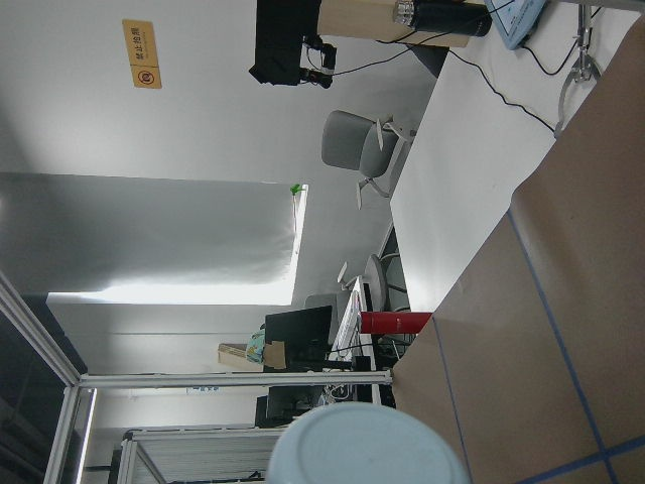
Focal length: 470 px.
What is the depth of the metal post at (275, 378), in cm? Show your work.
Real size ~ 89.5 cm
Opposite edges: (80, 382), (391, 377)
Apparent size = sqrt((391 - 80)**2 + (382 - 377)**2) = 311 px
Depth = focal length * real size / apparent size = 470 * 89.5 / 311 = 135.3 cm
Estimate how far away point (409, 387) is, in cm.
127.7
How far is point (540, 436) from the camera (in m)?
0.71
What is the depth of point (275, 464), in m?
0.14
